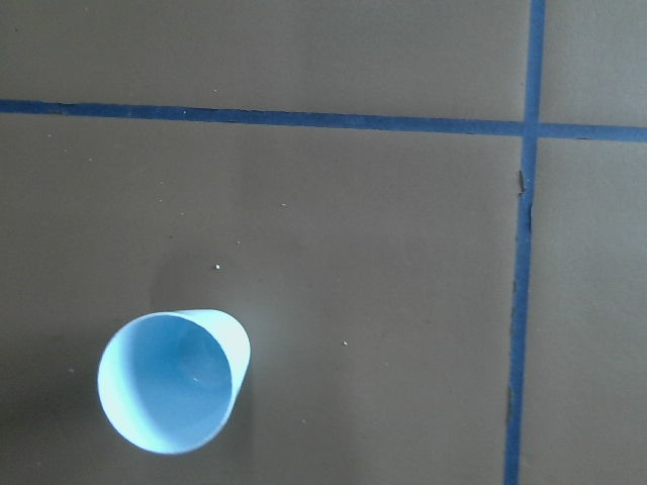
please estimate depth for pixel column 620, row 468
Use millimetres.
318 mm.
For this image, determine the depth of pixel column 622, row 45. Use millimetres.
318 mm.
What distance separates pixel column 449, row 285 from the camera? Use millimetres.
327 mm.
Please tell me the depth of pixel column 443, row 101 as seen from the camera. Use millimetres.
326 mm.
